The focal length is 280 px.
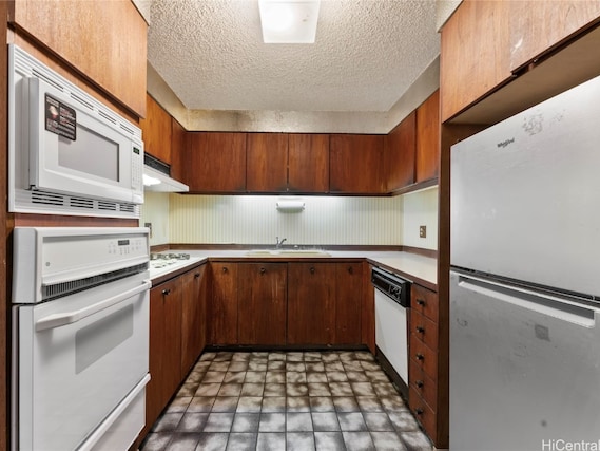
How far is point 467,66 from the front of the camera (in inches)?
49.6

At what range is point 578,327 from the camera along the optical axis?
75cm

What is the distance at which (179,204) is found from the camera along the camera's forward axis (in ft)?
10.1

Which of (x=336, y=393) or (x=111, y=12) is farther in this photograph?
(x=336, y=393)

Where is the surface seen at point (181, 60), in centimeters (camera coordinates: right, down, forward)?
(-87, -120, 200)

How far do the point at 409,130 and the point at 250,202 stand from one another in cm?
176

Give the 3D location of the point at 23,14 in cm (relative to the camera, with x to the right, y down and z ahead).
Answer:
(-72, -55, 70)

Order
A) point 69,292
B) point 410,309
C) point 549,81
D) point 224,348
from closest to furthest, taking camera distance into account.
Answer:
point 69,292, point 549,81, point 410,309, point 224,348

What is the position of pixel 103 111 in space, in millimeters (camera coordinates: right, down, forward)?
(-735, -426, 1012)

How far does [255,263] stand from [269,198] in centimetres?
86

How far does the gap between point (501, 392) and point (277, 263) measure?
6.23 ft

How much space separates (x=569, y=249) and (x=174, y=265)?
1.99m

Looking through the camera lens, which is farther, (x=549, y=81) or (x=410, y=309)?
(x=410, y=309)

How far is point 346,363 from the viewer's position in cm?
242

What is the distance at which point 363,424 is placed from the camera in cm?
168

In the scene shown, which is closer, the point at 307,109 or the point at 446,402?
the point at 446,402

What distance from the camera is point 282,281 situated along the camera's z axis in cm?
264

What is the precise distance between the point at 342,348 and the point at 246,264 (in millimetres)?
1211

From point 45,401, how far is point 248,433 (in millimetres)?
1171

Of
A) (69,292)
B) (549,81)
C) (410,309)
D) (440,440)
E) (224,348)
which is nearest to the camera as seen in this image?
(69,292)

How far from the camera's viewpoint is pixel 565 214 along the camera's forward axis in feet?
2.56

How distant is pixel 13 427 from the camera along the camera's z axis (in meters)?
0.69

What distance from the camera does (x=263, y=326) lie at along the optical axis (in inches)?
103
